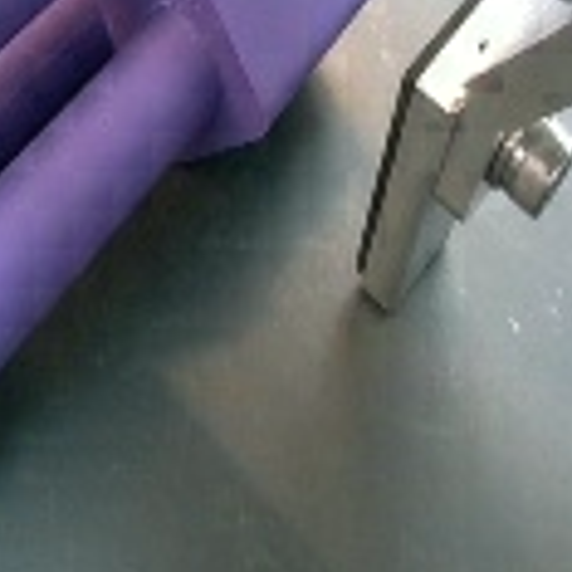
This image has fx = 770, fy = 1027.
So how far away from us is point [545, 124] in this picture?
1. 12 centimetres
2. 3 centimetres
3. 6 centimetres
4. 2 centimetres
1
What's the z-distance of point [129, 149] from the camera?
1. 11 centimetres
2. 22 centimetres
1
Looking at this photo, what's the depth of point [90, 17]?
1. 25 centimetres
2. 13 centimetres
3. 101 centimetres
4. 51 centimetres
2
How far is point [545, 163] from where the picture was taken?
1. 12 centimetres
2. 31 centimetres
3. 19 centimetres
1
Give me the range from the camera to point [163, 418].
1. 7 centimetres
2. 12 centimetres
2
